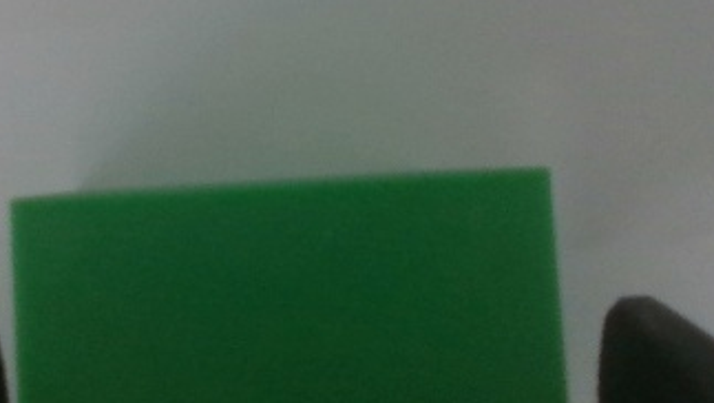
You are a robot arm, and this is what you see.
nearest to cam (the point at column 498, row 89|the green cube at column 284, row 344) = green cube at column 284, row 344
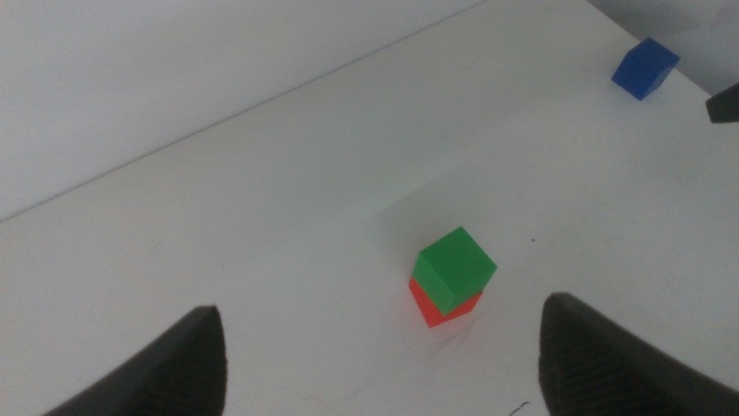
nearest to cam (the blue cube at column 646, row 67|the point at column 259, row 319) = point at column 259, row 319
